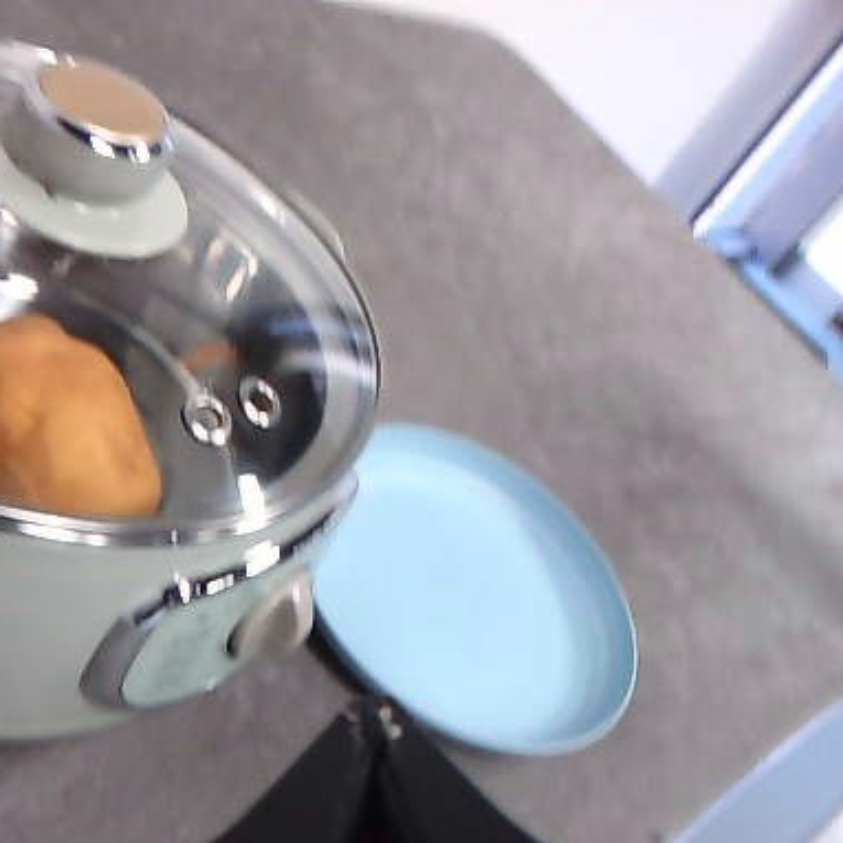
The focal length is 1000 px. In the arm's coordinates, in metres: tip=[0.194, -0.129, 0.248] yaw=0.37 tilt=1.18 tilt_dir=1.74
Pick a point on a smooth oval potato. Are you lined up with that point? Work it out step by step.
Smooth oval potato: pixel (45, 421)
Spot straight below the gripper: below the image
Gap right in the image ≈ -0.055 m
Gap up in the image ≈ 0.184 m
Image right, in the arm's axes = (cos(yaw), sin(yaw)) = (cos(0.37), sin(0.37)) = (0.932, 0.362)
Image up, in the arm's axes = (-sin(yaw), cos(yaw)) = (-0.362, 0.932)
Move = gap right * image right + gap up * image up = -0.055 * (0.932, 0.362) + 0.184 * (-0.362, 0.932) = (-0.118, 0.152) m
New position = tip + move = (0.194, -0.129) + (-0.118, 0.152) = (0.076, 0.023) m
Length of the move = sqrt((-0.118)^2 + 0.152^2) = 0.192 m
Lined up (within 0.02 m)? 0.192 >= 0.02, so no
